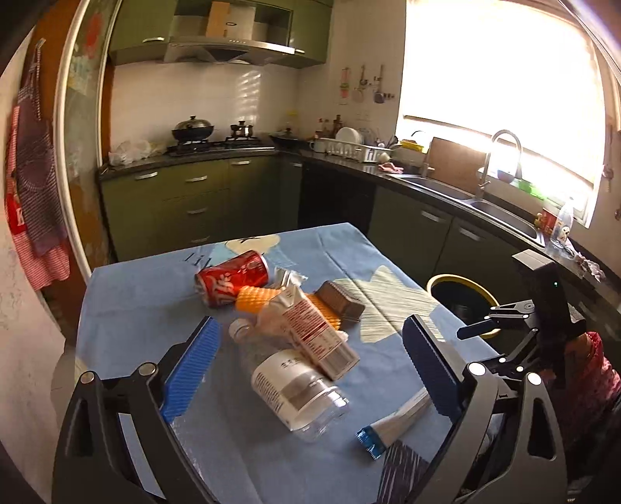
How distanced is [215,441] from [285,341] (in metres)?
0.143

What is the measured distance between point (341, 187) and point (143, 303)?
1.143m

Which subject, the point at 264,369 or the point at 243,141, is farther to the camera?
the point at 243,141

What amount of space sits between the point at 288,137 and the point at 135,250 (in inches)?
55.76

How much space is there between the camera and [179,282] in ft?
1.243

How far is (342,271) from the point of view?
0.478 meters

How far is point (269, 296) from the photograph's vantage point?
0.316 metres

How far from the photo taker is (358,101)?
1581 millimetres

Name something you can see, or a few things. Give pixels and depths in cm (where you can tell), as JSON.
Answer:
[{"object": "red can", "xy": [233, 281], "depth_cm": 34.2}, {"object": "brown wrapper", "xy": [340, 302], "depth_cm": 32.8}, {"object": "clear plastic bottle", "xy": [299, 392]}, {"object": "table", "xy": [128, 306], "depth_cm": 30.8}, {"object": "torn carton", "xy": [314, 333], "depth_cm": 24.4}, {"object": "squeezed tube", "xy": [392, 427], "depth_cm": 19.4}]

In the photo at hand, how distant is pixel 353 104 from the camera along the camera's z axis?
5.312ft

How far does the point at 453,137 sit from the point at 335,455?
1645 mm

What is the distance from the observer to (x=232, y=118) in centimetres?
175.4

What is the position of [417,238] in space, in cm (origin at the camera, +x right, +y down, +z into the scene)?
(48.0, -7.6, 97.6)

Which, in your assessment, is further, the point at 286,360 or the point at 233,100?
the point at 233,100

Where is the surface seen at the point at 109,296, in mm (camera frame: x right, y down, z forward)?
(-352, 72, 310)

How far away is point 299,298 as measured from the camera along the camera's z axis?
0.851ft

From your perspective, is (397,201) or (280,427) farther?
(397,201)

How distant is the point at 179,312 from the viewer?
328mm
